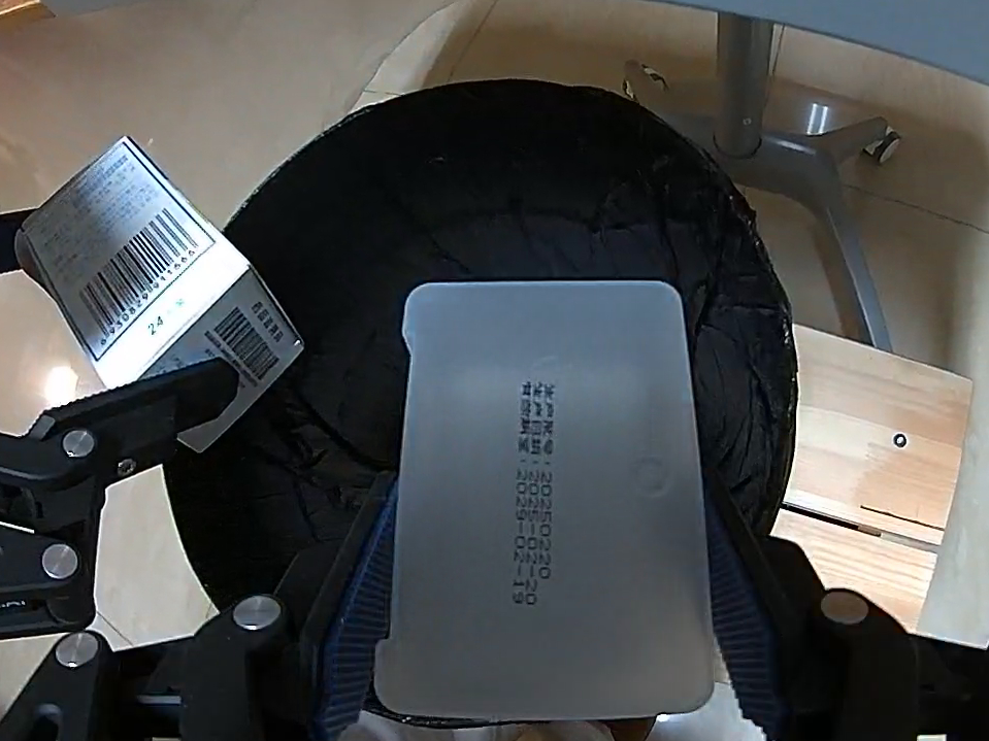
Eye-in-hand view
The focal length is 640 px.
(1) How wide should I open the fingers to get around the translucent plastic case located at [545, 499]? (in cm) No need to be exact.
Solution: 5
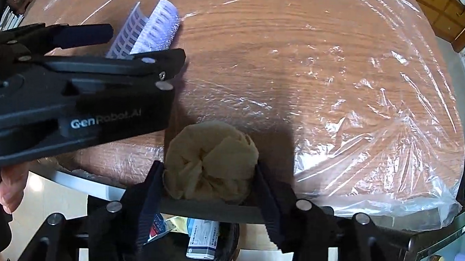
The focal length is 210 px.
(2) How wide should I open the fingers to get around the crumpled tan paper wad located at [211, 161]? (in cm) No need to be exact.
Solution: 5
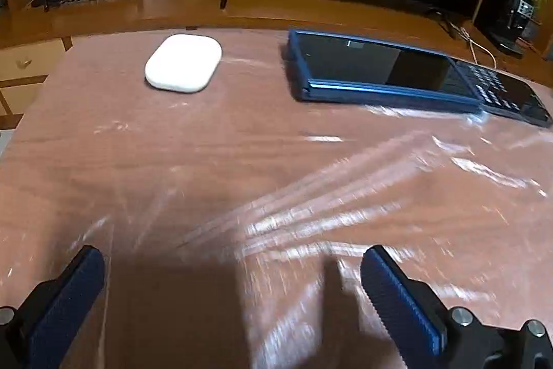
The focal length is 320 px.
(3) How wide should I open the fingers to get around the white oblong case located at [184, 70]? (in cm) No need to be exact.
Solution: 5
